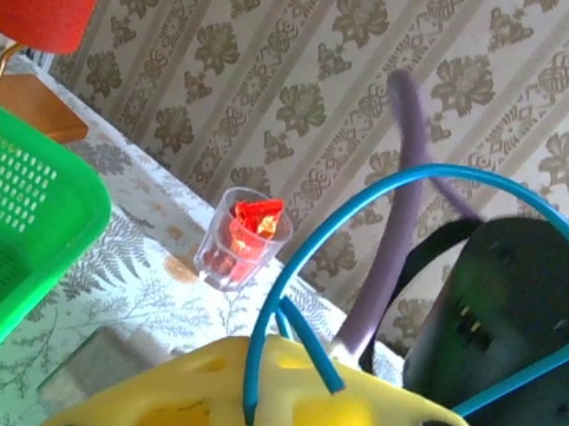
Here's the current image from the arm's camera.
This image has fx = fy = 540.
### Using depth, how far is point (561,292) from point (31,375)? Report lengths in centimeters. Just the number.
37.3

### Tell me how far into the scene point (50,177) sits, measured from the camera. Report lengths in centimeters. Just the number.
45.1

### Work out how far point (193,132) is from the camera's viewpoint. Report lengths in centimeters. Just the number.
75.1

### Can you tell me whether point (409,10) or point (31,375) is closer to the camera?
point (31,375)

